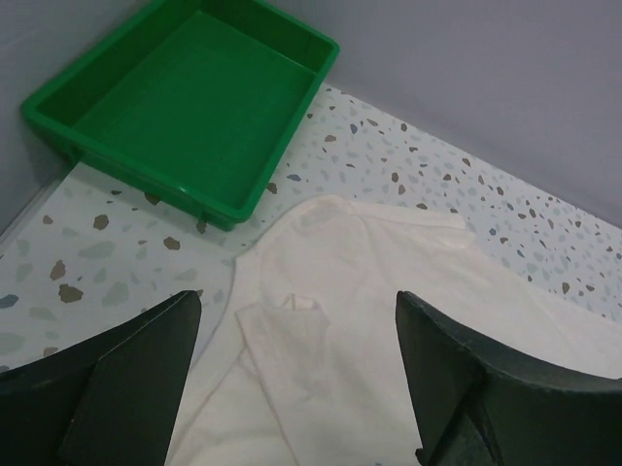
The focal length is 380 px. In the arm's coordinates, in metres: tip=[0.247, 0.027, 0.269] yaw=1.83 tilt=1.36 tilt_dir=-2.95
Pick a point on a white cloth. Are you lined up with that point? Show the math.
White cloth: pixel (318, 397)
Where the gripper would land if lowered vertically: (220, 385)
Error right in the image ~ 0.102 m
Error up in the image ~ -0.007 m
Image right, in the arm's axes = (cos(yaw), sin(yaw)) = (cos(1.83), sin(1.83)) = (-0.256, 0.967)
Image up, in the arm's axes = (-sin(yaw), cos(yaw)) = (-0.967, -0.256)
Move = error right * image right + error up * image up = 0.102 * (-0.256, 0.967) + (-0.007) * (-0.967, -0.256) = (-0.019, 0.100) m
Goal = tip + move = (0.247, 0.027) + (-0.019, 0.100) = (0.228, 0.127) m
Length of the move = sqrt((-0.019)**2 + 0.100**2) = 0.102 m
Lined up (within 0.02 m)? 0.102 >= 0.02, so no
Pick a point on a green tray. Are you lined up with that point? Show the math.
Green tray: pixel (187, 106)
Where the gripper would land if lowered vertically: (220, 385)
Error right in the image ~ -0.086 m
Error up in the image ~ 0.351 m
Image right, in the arm's axes = (cos(yaw), sin(yaw)) = (cos(1.83), sin(1.83)) = (-0.256, 0.967)
Image up, in the arm's axes = (-sin(yaw), cos(yaw)) = (-0.967, -0.256)
Move = error right * image right + error up * image up = -0.086 * (-0.256, 0.967) + 0.351 * (-0.967, -0.256) = (-0.317, -0.173) m
Goal = tip + move = (0.247, 0.027) + (-0.317, -0.173) = (-0.070, -0.146) m
Length of the move = sqrt((-0.317)**2 + (-0.173)**2) = 0.361 m
Lined up (within 0.02 m)? 0.361 >= 0.02, so no
